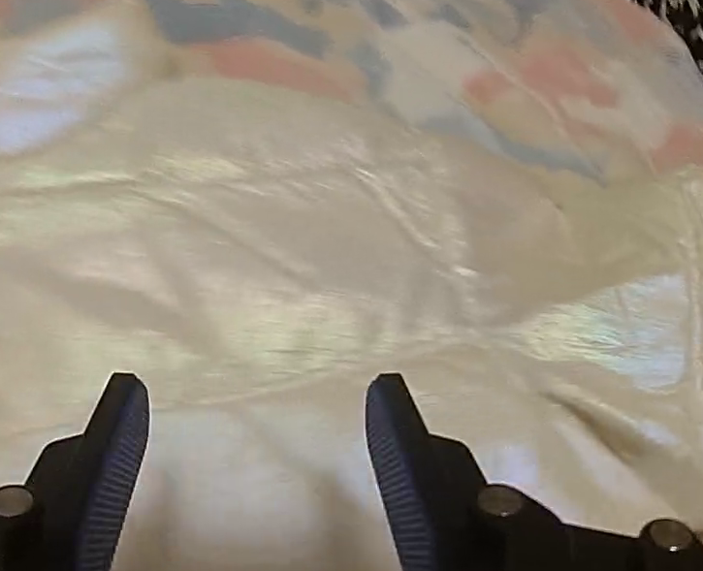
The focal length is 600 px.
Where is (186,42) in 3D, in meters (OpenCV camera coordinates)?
(-0.104, -0.157, 0.352)

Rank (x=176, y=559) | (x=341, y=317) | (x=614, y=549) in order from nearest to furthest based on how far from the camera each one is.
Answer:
(x=614, y=549) → (x=176, y=559) → (x=341, y=317)

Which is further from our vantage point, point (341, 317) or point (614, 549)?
point (341, 317)

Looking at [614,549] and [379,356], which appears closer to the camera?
[614,549]

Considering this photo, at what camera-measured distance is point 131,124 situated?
0.299 m

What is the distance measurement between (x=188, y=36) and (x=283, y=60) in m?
0.066

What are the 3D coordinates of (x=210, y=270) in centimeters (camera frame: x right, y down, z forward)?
(-6.3, -0.6, 26.3)

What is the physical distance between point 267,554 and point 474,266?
16.7 cm

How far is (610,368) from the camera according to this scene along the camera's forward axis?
0.262 m

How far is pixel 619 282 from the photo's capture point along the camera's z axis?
29.1cm

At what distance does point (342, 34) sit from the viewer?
0.405 metres

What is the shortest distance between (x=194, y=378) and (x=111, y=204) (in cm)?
10.0

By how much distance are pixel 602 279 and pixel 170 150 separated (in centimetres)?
23.6

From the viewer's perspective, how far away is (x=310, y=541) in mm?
208

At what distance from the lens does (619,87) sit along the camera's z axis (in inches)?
18.37

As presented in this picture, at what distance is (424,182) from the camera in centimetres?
32.2

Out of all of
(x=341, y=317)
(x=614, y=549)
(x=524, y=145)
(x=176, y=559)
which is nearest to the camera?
(x=614, y=549)

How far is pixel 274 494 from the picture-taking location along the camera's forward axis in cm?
21.4

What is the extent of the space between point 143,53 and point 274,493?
266 mm

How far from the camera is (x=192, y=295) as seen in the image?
0.255m

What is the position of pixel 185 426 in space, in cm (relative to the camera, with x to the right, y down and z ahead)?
(-6.3, 5.6, 22.1)

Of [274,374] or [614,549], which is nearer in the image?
[614,549]

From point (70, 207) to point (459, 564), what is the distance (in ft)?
0.830
